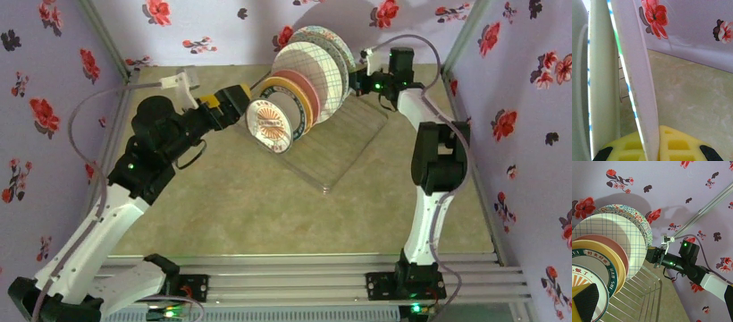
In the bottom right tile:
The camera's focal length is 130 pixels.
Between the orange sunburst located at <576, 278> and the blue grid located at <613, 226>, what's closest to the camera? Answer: orange sunburst
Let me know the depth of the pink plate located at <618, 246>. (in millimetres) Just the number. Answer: 394
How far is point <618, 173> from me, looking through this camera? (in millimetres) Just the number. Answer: 491
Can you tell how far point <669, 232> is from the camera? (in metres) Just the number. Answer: 0.91
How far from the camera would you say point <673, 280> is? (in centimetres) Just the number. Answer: 90
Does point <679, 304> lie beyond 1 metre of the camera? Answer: No.
